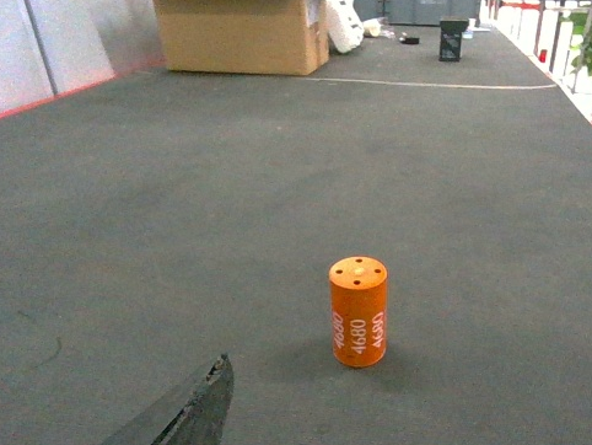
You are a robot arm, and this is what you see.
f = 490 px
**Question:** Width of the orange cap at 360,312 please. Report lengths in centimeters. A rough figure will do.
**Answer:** Roughly 4 cm.

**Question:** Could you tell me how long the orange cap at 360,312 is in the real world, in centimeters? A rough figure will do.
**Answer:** Around 9 cm long.

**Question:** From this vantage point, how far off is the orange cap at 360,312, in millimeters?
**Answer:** Roughly 373 mm.

